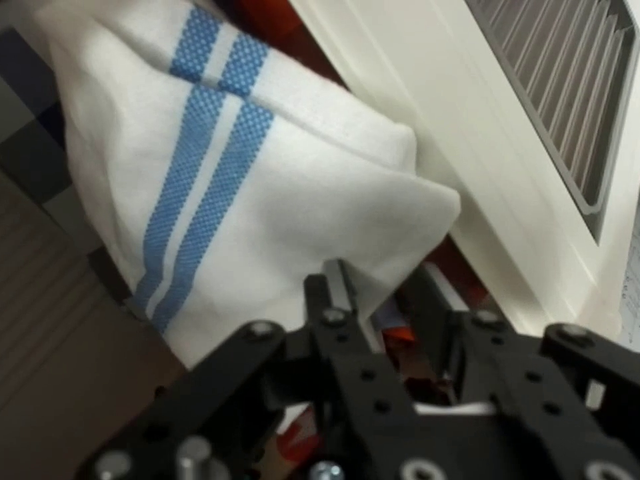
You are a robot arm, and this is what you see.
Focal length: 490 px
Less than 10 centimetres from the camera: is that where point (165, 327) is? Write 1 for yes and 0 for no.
0
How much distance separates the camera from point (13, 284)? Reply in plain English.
Roughly 31.9 centimetres.
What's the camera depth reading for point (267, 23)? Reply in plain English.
The camera is 16.2 centimetres from point (267, 23).
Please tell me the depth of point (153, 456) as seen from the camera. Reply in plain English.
7.9 centimetres.
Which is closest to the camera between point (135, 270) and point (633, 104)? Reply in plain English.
Pretty sure it's point (135, 270).
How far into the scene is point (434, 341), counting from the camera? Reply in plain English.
Roughly 14.5 centimetres from the viewpoint.
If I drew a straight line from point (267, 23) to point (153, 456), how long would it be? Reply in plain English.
13.7 centimetres or so.
